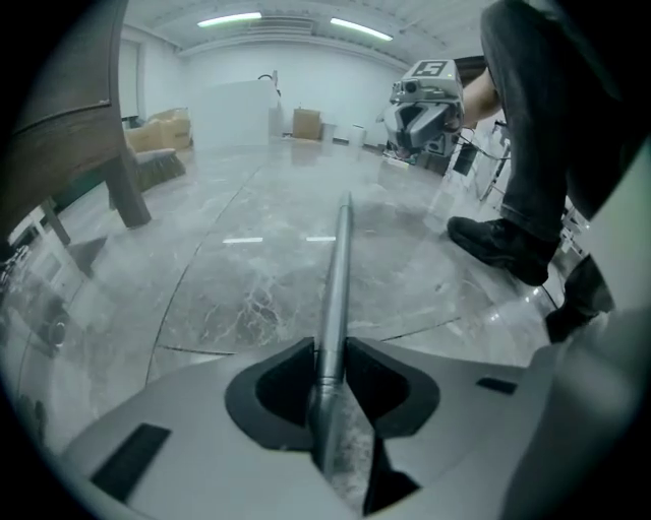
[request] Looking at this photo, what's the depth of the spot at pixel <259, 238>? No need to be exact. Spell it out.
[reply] One hundred ninety-one millimetres.
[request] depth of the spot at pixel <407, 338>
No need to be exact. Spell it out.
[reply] One hundred twenty-five millimetres.
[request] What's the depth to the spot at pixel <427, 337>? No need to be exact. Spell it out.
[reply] One hundred twenty-seven millimetres.
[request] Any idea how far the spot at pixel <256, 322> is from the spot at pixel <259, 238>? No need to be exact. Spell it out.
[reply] One hundred fifteen millimetres.
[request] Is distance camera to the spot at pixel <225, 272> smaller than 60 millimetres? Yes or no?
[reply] No.
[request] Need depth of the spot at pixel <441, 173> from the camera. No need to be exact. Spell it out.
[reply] Two thousand one hundred eighty millimetres.
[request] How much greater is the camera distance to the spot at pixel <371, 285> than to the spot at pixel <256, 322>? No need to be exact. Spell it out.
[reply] Forty-eight millimetres.
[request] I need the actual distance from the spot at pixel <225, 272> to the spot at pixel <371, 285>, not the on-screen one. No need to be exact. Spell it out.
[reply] One hundred fifty-nine millimetres.
